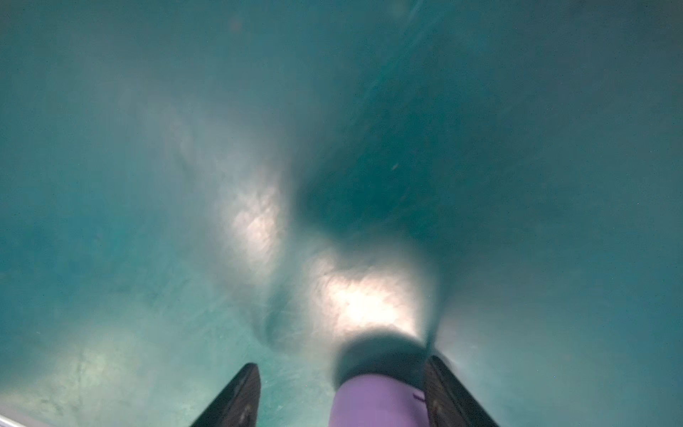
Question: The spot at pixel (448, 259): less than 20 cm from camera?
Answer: yes

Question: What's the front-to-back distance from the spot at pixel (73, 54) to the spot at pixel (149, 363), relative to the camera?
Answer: roughly 6.0 cm

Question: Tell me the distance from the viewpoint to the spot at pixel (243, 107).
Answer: roughly 6.6 cm

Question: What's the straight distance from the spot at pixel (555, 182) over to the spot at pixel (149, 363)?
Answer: roughly 18.3 cm

